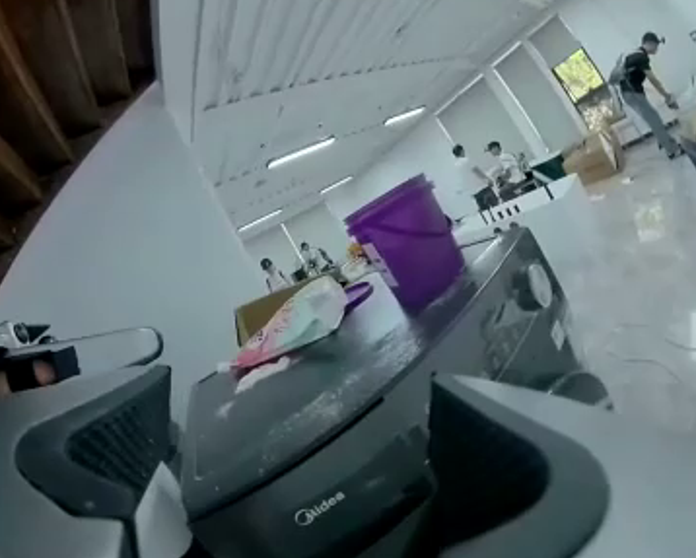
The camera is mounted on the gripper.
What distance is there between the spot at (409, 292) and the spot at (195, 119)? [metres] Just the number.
2.27
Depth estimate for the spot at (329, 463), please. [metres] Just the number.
0.24
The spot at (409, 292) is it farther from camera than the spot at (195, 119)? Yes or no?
no
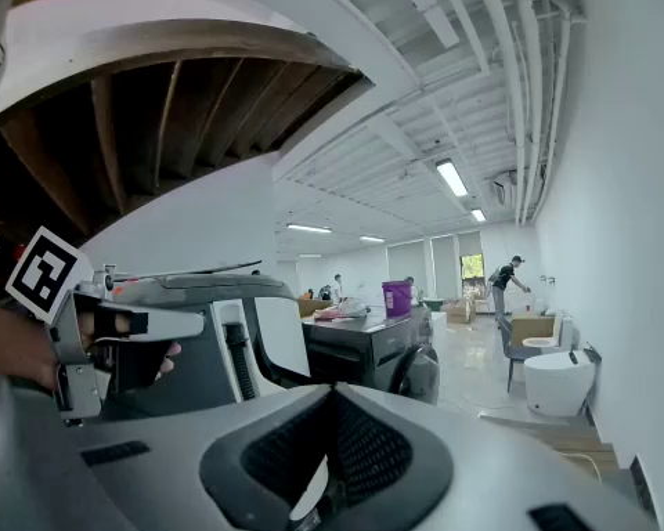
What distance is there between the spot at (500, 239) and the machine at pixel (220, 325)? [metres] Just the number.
5.52
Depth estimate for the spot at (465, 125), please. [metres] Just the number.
1.81
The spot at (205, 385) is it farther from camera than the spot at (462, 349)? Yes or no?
no
